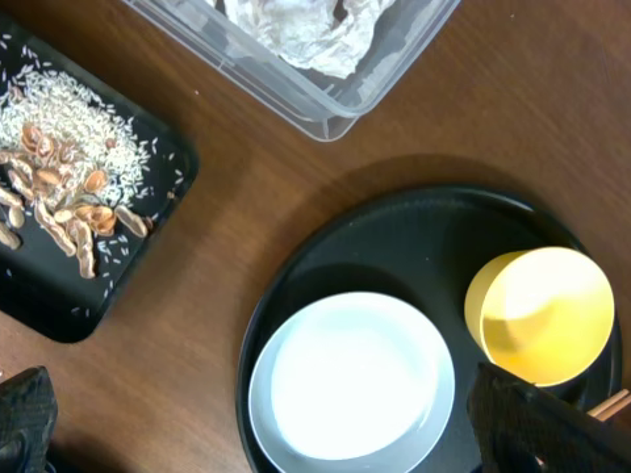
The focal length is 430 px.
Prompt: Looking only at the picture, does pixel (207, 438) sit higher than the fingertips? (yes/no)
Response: No.

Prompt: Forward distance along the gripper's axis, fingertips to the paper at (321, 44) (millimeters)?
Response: 307 millimeters along the approach axis.

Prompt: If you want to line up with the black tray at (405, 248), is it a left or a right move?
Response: The black tray at (405, 248)? right.

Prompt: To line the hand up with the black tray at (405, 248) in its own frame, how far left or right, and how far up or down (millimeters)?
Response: It's 126 millimeters right and 107 millimeters down.

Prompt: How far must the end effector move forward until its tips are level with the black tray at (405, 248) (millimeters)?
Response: Roughly 271 millimeters ahead of the tips.

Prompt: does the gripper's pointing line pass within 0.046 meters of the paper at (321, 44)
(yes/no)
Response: no

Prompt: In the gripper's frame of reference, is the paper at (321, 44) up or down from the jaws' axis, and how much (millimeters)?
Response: Shift 62 millimeters up.

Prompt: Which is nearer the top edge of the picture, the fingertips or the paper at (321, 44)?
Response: The paper at (321, 44) is closer to the top edge than the fingertips.

